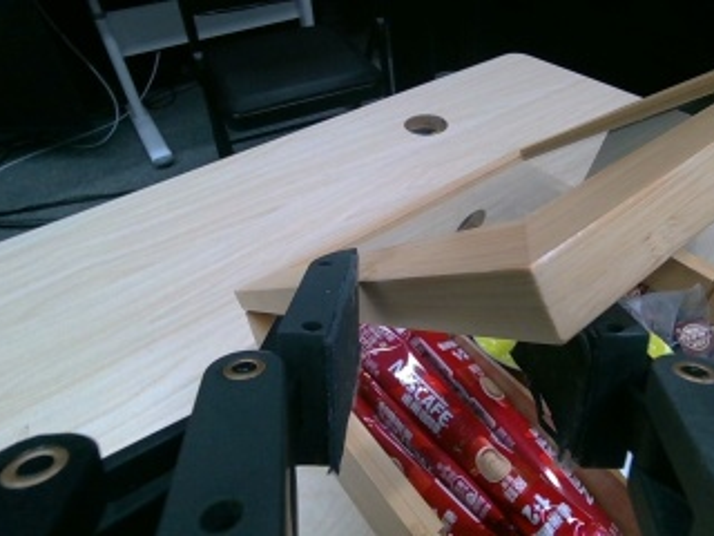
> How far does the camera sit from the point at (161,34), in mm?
approx. 1898 millimetres
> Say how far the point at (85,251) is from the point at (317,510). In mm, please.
approx. 308 millimetres
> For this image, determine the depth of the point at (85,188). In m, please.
approx. 1.693 metres
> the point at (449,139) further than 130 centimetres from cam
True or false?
false
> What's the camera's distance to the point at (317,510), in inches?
approx. 10.3 inches
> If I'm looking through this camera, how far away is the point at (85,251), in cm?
approx. 43.5 centimetres
